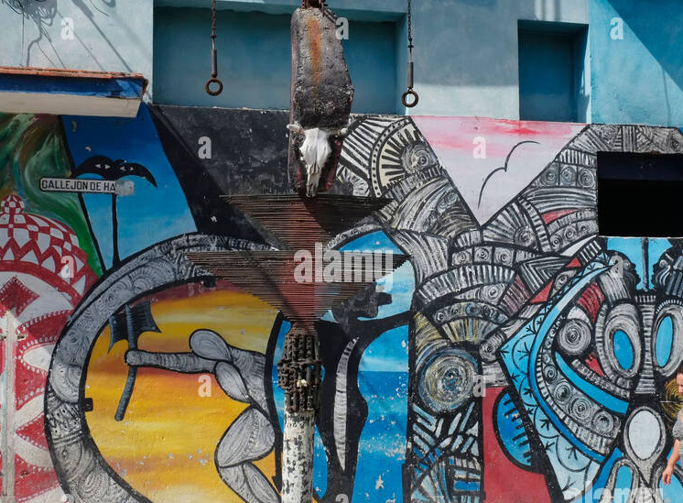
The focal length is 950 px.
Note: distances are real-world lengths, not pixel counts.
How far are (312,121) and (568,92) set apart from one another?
4477 mm

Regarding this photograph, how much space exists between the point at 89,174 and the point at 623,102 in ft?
17.8

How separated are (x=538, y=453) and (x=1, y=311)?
520cm

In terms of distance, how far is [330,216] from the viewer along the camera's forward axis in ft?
22.9

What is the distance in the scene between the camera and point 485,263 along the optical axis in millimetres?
9289

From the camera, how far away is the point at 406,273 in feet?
30.0

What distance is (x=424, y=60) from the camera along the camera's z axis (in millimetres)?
9778

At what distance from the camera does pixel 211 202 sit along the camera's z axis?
8.95 metres

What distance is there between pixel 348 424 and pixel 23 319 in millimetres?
3123

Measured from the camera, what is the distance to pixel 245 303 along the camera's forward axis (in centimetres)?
893

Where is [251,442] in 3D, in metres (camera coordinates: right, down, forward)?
(-0.84, 1.77, 8.77)

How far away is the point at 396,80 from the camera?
991 cm

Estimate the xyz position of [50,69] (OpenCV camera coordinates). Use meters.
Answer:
(-2.48, -1.55, 8.23)

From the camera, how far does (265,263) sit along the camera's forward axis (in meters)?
6.99

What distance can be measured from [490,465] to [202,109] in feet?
14.2

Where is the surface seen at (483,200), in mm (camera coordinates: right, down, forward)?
(1385, -495, 9320)

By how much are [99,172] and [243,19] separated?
7.52 ft

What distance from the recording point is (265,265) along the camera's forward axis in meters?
6.99
